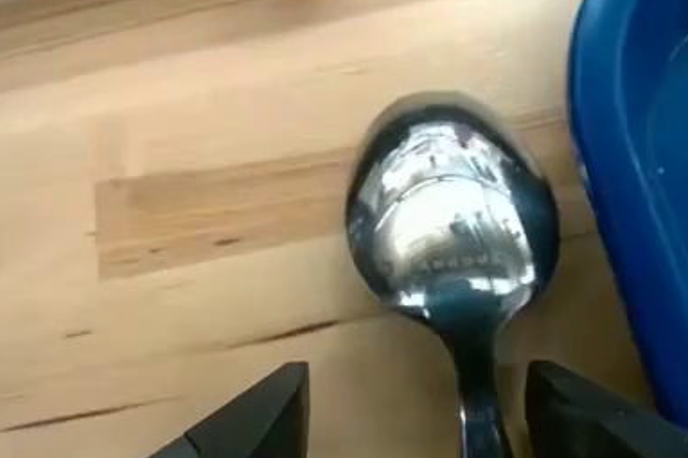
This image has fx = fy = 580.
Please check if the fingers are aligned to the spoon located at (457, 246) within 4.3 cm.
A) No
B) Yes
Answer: B
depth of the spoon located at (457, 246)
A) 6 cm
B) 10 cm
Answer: B
